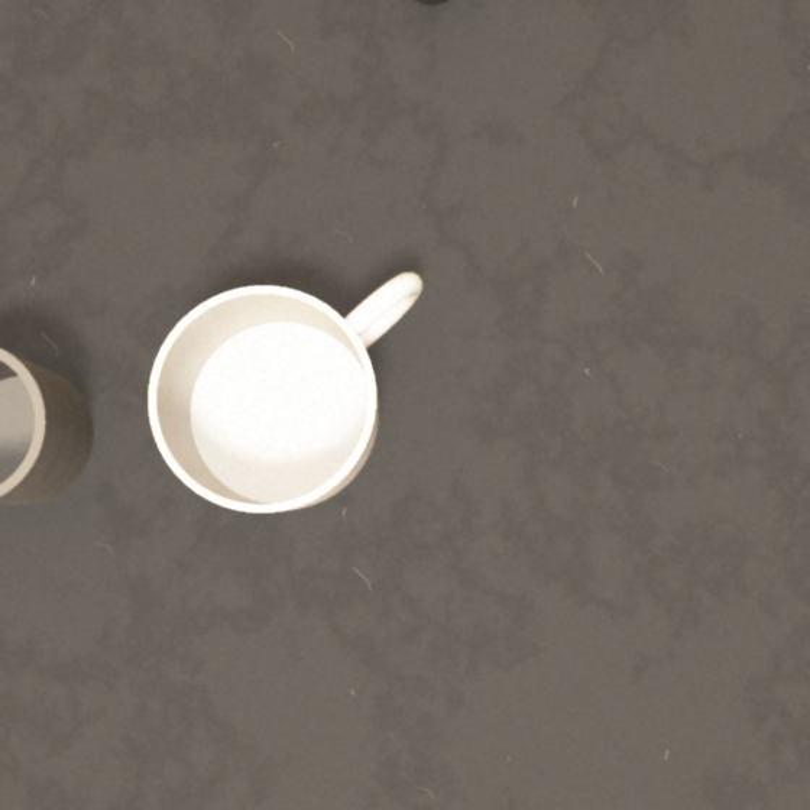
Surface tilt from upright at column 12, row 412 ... 90°
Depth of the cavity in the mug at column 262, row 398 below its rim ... 7.1 cm
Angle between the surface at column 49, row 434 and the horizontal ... 90°
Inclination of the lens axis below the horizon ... 85°
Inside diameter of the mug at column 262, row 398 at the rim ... 8.6 cm
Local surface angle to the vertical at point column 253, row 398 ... 90°
